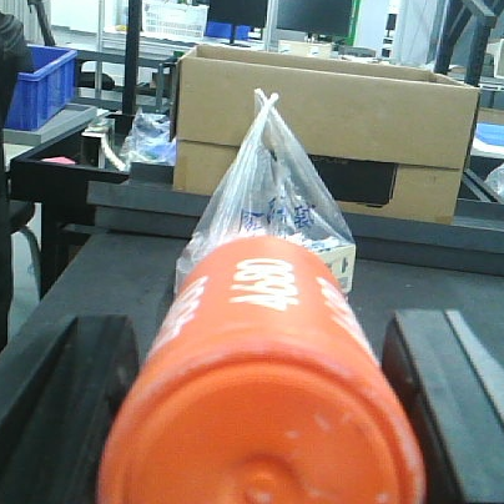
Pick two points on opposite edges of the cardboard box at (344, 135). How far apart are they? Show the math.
Actual size ≈ 45.7 cm
Edges: (176, 114), (468, 151)
Size in pixels = √((468 - 176)² + (151 - 114)²) = 294 px
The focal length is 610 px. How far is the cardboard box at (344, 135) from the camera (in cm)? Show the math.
Distance = focal length × actual size / size in pixels = 610 × 45.7 / 294 = 94.8 cm
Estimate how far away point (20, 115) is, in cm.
153.1
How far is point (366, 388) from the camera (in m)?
0.083
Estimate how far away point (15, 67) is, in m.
1.162
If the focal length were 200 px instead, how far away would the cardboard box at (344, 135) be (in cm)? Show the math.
Distance = focal length × actual size / size in pixels = 200 × 45.7 / 294 = 31.1 cm
